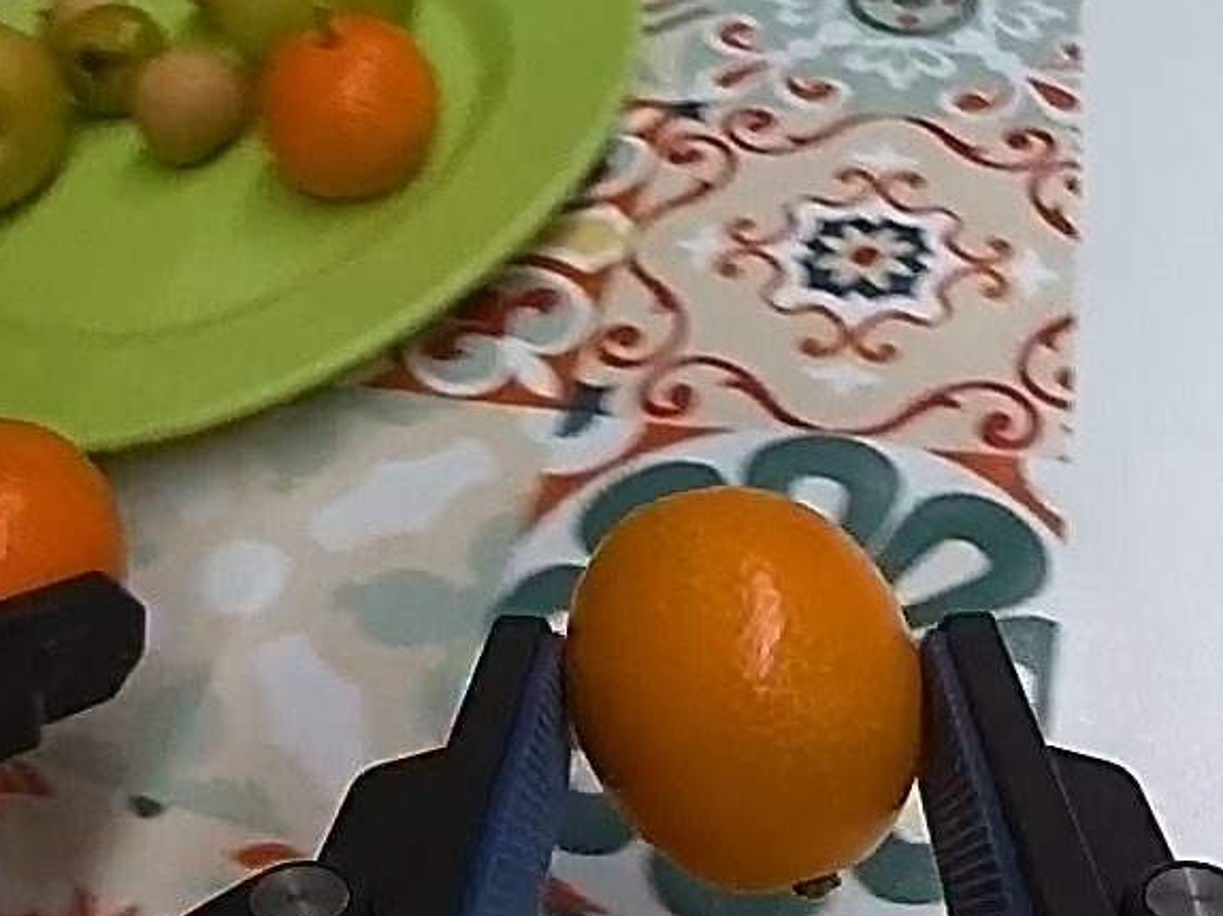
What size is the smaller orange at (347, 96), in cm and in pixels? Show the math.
Real span ≈ 4.0 cm
Endpoints: (347, 13), (347, 199)
Span in the image = 199 − 13 = 186 px
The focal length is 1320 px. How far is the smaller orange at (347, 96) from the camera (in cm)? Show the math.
Distance from the camera = focal length × real span / span in the image = 1320 × 4.0 / 186 = 28.4 cm
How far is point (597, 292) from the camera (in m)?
0.264
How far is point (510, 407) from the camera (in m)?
0.245
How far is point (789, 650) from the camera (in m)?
0.106
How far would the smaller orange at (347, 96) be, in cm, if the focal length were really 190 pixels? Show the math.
Distance from the camera = focal length × real span / span in the image = 190 × 4.0 / 186 = 4.1 cm
